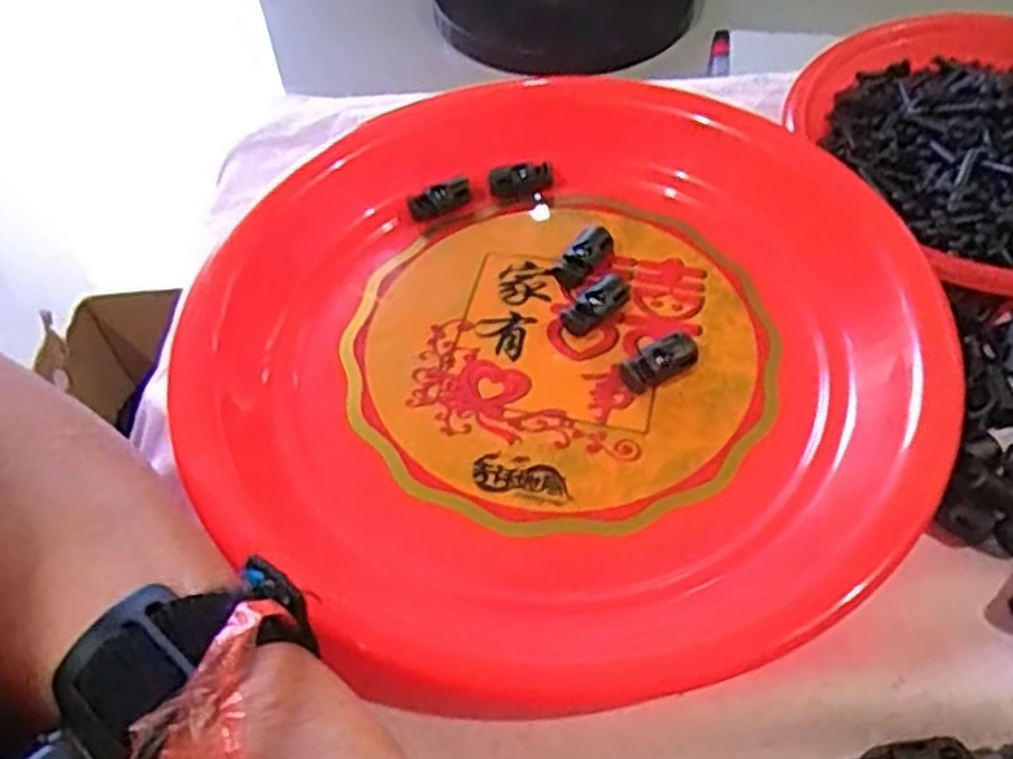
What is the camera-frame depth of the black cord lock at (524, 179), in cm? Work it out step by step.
Edge pixels: (488, 185), (553, 176)
Physical size across the view ≈ 2.8 cm
Size in pixels = √((553 - 488)² + (185 - 176)²) = 66 px
Focal length ≈ 870 px
Depth = focal length × physical size / size in pixels = 870 × 2.8 / 66 = 36.9 cm
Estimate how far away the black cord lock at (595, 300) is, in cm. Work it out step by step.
Edge pixels: (564, 328), (627, 281)
Physical size across the view ≈ 2.9 cm
Size in pixels = √((627 - 564)² + (328 - 281)²) = 79 px
Depth = focal length × physical size / size in pixels = 870 × 2.9 / 79 = 31.9 cm
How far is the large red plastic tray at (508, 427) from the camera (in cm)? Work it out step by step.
Edge pixels: (165, 397), (965, 397)
Physical size across the view ≈ 28.7 cm
Size in pixels = 965 - 165 = 800 px
Depth = focal length × physical size / size in pixels = 870 × 28.7 / 800 = 31.2 cm
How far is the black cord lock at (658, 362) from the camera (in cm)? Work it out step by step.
Edge pixels: (623, 383), (695, 341)
Physical size across the view ≈ 3.0 cm
Size in pixels = √((695 - 623)² + (383 - 341)²) = 83 px
Depth = focal length × physical size / size in pixels = 870 × 3.0 / 83 = 31.4 cm
